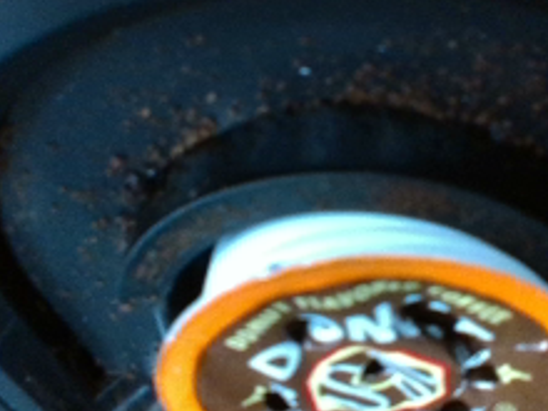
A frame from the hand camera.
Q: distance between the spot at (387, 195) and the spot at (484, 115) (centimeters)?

Looks like 1.2 centimeters.

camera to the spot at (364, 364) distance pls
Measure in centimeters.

It's 8.5 centimeters away.

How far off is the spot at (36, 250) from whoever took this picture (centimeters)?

The camera is 10.2 centimeters from the spot at (36, 250).

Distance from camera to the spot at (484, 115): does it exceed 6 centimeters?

Yes.

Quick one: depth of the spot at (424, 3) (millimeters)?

Roughly 63 millimeters from the viewpoint.

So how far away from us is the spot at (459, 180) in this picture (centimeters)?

7.2 centimeters.

